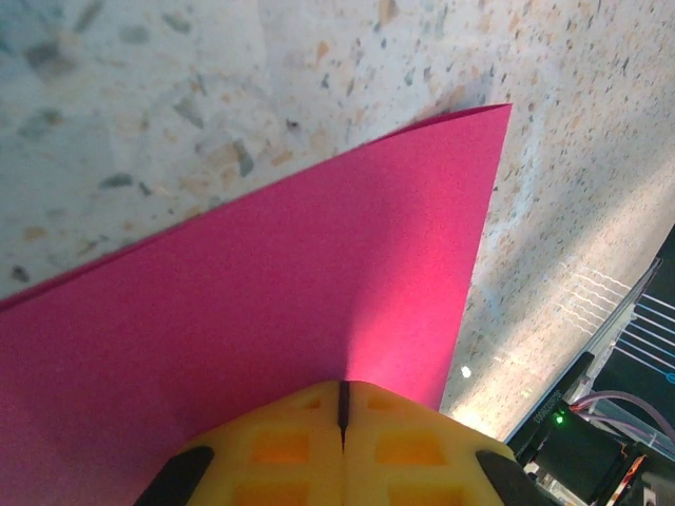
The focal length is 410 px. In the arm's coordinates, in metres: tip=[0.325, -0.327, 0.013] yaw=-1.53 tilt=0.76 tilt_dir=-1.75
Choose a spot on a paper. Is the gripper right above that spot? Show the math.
Paper: at (331, 274)
Where the gripper would land: (343, 403)
Error right in the image ≈ -0.002 m
Error up in the image ≈ 0.038 m
Image right, in the arm's axes = (cos(yaw), sin(yaw)) = (cos(-1.53), sin(-1.53)) = (0.041, -0.999)
Image up, in the arm's axes = (-sin(yaw), cos(yaw)) = (0.999, 0.041)
Move = error right × image right + error up × image up = -0.002 × (0.041, -0.999) + 0.038 × (0.999, 0.041) = (0.038, 0.004) m
Target = tip + move = (0.325, -0.327) + (0.038, 0.004) = (0.363, -0.323) m
Length of the move = √(0.038² + 0.004²) = 0.038 m
Lined up (within 0.02 m)? 0.038 ≥ 0.02, so no
